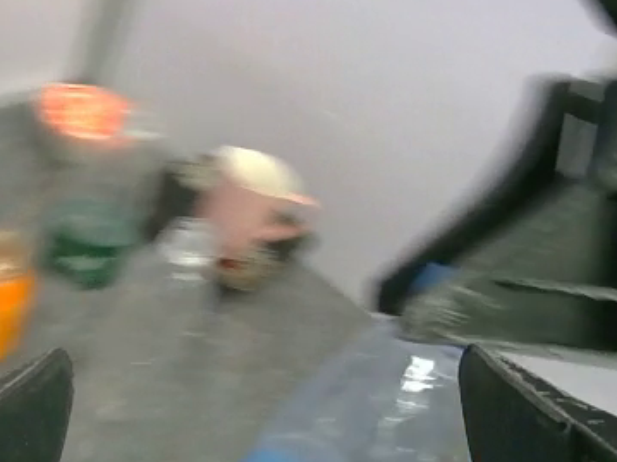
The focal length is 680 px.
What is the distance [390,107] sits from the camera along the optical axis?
81.0 centimetres

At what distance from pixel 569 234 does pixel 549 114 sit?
0.206ft

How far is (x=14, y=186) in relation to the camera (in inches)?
28.45

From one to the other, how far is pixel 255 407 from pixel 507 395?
0.557 m

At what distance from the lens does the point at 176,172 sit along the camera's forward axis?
33.80 inches

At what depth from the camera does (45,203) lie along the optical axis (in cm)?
72.4

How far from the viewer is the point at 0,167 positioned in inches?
28.88

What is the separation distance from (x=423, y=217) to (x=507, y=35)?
0.745 ft

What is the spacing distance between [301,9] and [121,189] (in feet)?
0.994

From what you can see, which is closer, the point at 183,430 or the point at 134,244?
the point at 183,430

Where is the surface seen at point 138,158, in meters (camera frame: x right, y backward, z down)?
(-0.221, -0.867, -0.093)

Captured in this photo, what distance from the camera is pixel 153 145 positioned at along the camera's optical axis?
90.9 cm

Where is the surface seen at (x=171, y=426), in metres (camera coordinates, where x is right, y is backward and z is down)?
(-0.123, -0.585, 0.175)

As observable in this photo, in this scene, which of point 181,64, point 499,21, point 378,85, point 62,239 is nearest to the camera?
point 62,239

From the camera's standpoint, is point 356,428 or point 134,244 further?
point 134,244

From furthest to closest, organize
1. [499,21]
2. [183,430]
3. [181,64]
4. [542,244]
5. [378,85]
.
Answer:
[181,64] → [378,85] → [499,21] → [183,430] → [542,244]

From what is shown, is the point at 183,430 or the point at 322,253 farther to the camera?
the point at 322,253

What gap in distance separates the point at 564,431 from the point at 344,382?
0.168m

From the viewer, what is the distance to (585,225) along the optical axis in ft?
0.787

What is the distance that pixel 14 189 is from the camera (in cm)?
71.8

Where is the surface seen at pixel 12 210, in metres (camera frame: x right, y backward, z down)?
(-0.312, -0.694, -0.022)

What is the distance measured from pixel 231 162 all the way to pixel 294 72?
0.174 metres

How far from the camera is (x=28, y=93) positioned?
2.836 feet
